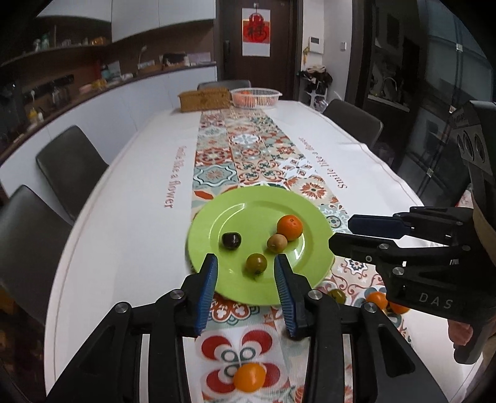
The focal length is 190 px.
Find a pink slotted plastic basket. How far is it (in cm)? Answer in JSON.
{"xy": [247, 98], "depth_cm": 82.3}
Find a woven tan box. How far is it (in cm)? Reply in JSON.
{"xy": [210, 98], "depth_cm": 80.6}
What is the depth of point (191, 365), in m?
0.160
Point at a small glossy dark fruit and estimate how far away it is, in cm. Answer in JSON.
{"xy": [231, 240], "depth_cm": 26.1}
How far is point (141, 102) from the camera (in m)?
1.437
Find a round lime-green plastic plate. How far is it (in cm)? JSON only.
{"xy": [250, 211], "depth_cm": 32.6}
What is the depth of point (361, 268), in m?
0.248
